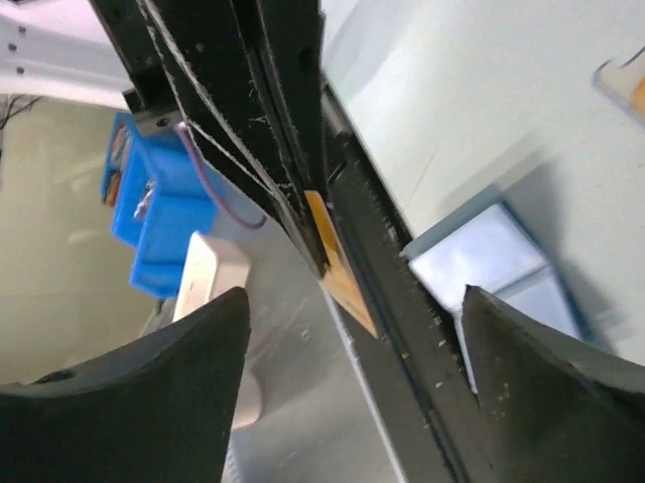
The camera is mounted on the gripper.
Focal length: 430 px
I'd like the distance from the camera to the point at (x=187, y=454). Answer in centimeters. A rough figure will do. approx. 10 cm
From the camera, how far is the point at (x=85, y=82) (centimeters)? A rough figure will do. approx. 40 cm
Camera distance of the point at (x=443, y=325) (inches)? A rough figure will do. approx. 15 in
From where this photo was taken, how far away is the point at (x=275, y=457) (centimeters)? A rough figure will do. approx. 60 cm
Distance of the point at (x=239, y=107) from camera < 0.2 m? yes
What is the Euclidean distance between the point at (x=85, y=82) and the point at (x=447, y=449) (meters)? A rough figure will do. approx. 0.46 m
